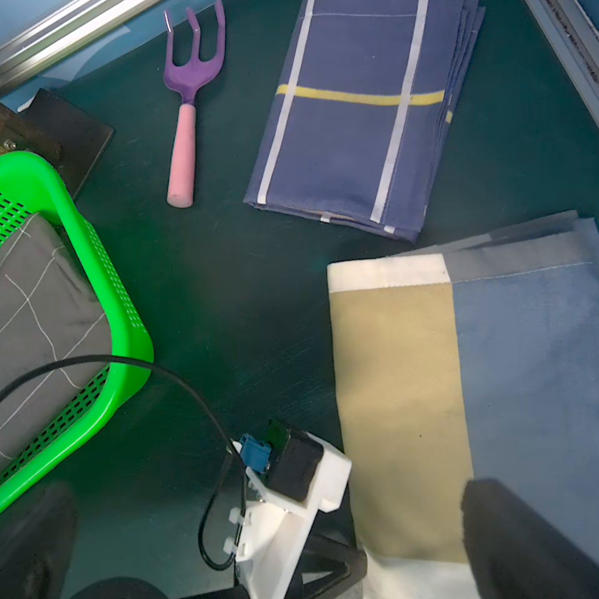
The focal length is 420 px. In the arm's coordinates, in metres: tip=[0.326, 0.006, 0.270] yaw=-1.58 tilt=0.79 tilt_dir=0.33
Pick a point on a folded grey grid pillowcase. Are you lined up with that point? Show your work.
Folded grey grid pillowcase: pixel (12, 337)
Going straight down, the gripper lands at: (363, 439)
Error right in the image: about -0.355 m
Error up in the image: about 0.088 m
Image right, in the arm's axes = (cos(yaw), sin(yaw)) = (cos(-1.58), sin(-1.58)) = (-0.009, -1.000)
Image up, in the arm's axes = (-sin(yaw), cos(yaw)) = (1.000, -0.009)
Move = error right * image right + error up * image up = -0.355 * (-0.009, -1.000) + 0.088 * (1.000, -0.009) = (0.091, 0.354) m
New position = tip + move = (0.326, 0.006) + (0.091, 0.354) = (0.417, 0.360) m
Length of the move = sqrt(0.091^2 + 0.354^2) = 0.366 m
Lined up (within 0.02 m)? 0.366 >= 0.02, so no
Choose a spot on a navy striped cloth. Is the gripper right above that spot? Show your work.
Navy striped cloth: pixel (367, 111)
Going straight down, the gripper lands at: (363, 439)
Error right in the image: about 0.021 m
Error up in the image: about 0.265 m
Image right, in the arm's axes = (cos(yaw), sin(yaw)) = (cos(-1.58), sin(-1.58)) = (-0.009, -1.000)
Image up, in the arm's axes = (-sin(yaw), cos(yaw)) = (1.000, -0.009)
Move = error right * image right + error up * image up = 0.021 * (-0.009, -1.000) + 0.265 * (1.000, -0.009) = (0.265, -0.023) m
New position = tip + move = (0.326, 0.006) + (0.265, -0.023) = (0.591, -0.017) m
Length of the move = sqrt(0.265^2 + (-0.023)^2) = 0.266 m
Lined up (within 0.02 m)? 0.266 >= 0.02, so no
